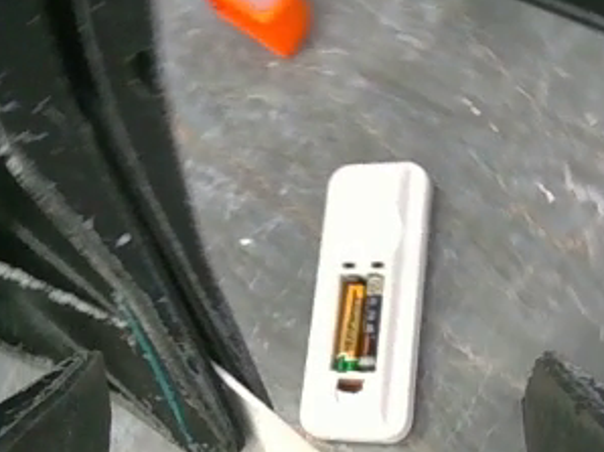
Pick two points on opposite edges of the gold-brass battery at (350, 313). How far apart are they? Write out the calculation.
True size: about 4.4 cm
Edges: (344, 372), (354, 277)
Size in pixels = sqrt((354 - 344)^2 + (372 - 277)^2) = 96 px
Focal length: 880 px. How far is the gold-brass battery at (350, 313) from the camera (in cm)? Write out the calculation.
Distance from the camera = focal length * true size / size in pixels = 880 * 4.4 / 96 = 40.3 cm
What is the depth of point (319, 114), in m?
0.46
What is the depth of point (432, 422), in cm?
38.1
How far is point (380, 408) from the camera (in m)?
0.37
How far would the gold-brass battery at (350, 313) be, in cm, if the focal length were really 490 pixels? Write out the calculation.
Distance from the camera = focal length * true size / size in pixels = 490 * 4.4 / 96 = 22.5 cm
